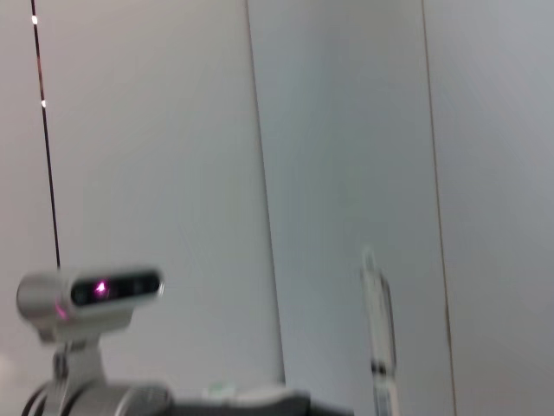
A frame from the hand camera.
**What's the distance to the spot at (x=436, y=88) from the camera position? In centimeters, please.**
About 62.2cm.

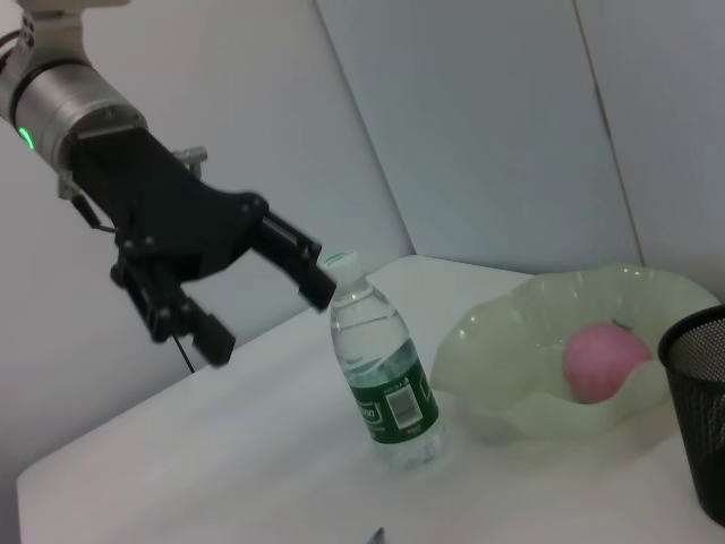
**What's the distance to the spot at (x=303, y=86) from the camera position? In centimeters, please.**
About 92.9cm.

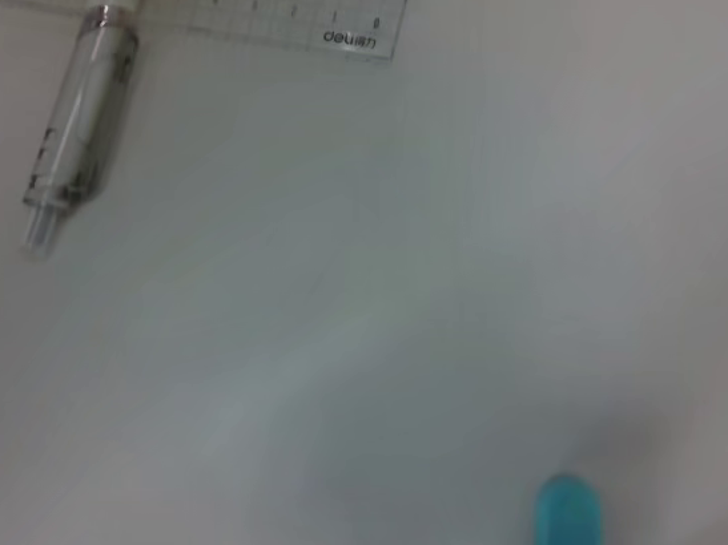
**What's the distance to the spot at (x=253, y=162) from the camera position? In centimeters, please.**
About 20.5cm.

